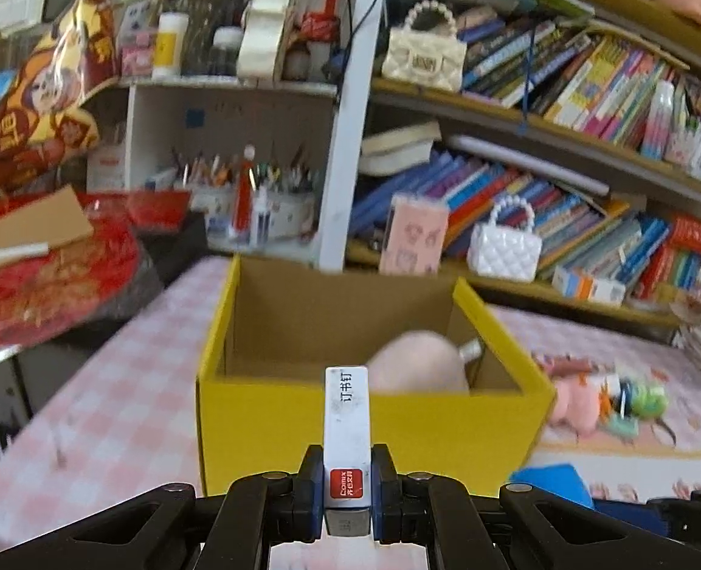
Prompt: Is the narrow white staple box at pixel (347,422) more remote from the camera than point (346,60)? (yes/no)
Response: No

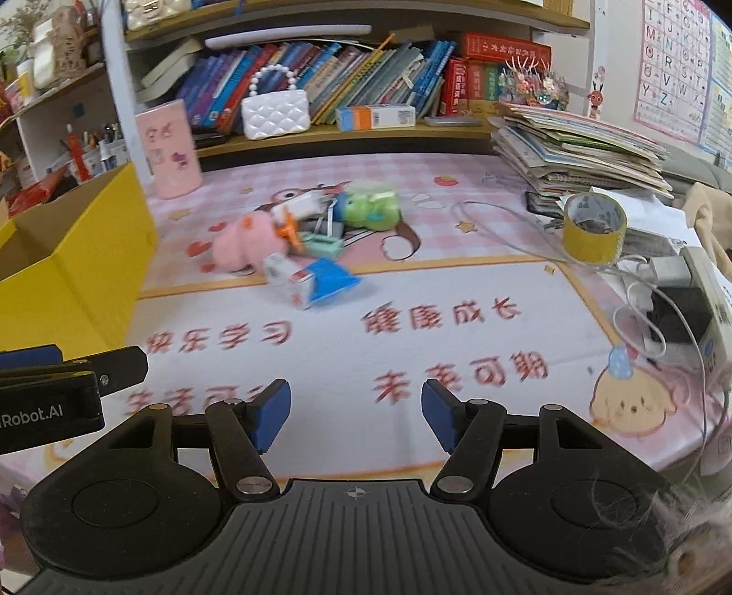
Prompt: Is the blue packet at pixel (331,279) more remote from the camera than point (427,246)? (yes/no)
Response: No

